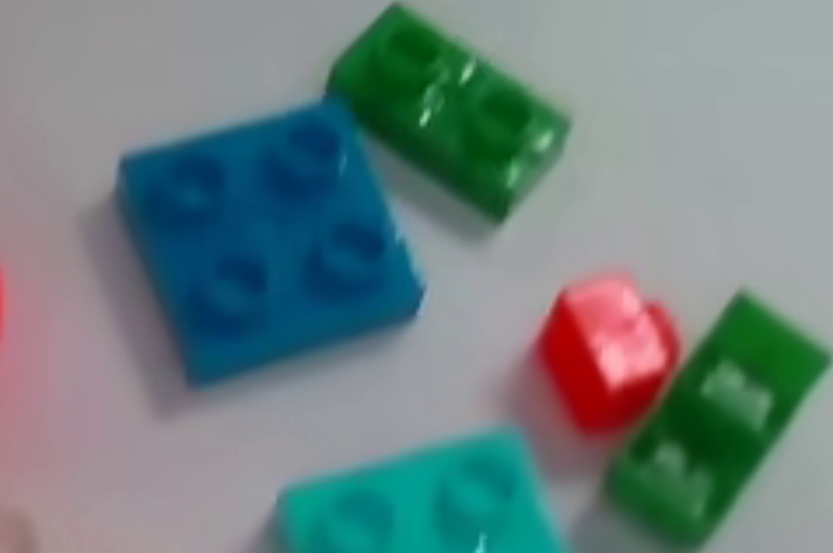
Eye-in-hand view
Planning a pinch grasp on the bright red block at (610, 341): how wide is it? In millimetres, please.
17

Planning a pinch grasp on the blue block at (260, 225): how wide is it? In millimetres, please.
31

How far should the jaws open to grab the green block at (418, 89)? In millimetres, please.
17

Can you estimate how long the green block at (418, 89) is? In millimetres, please.
32

